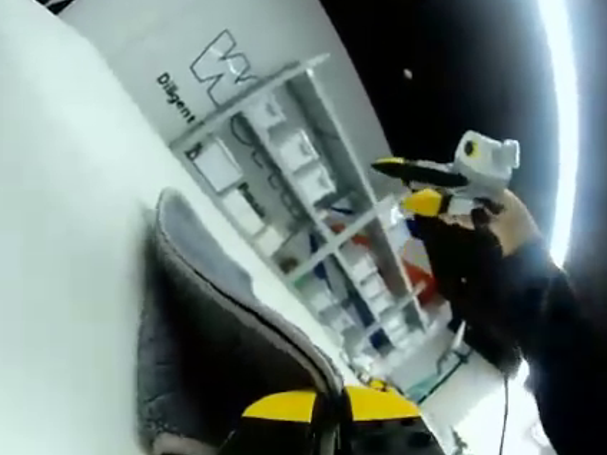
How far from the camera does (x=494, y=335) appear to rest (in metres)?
3.967

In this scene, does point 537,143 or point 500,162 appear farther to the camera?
point 537,143

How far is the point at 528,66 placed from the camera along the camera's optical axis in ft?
5.299

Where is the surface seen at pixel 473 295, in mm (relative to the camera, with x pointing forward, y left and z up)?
(3915, -2502, -971)

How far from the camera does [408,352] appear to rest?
428.7 centimetres

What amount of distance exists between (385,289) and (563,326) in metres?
3.185

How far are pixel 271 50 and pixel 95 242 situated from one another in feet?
9.583

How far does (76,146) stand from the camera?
0.217m

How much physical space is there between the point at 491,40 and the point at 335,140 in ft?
5.371

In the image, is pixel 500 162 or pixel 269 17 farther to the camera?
pixel 269 17

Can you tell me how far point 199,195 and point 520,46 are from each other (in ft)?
7.990

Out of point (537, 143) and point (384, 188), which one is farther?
point (384, 188)

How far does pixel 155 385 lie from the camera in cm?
12.2

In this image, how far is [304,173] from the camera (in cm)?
230.2

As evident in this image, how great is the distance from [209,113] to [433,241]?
325.4cm

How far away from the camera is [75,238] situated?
0.473ft

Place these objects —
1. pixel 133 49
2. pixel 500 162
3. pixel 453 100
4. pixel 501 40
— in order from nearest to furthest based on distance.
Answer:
1. pixel 500 162
2. pixel 501 40
3. pixel 133 49
4. pixel 453 100

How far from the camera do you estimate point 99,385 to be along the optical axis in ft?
0.295

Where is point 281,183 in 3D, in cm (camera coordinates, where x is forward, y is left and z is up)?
(285.5, 21.1, 41.3)

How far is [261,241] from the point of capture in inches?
105.45

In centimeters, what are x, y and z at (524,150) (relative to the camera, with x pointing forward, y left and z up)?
(214.0, -195.5, 74.3)

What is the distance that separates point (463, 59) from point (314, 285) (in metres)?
2.690

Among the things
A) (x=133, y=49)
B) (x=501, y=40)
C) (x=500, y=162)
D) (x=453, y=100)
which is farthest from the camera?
(x=453, y=100)
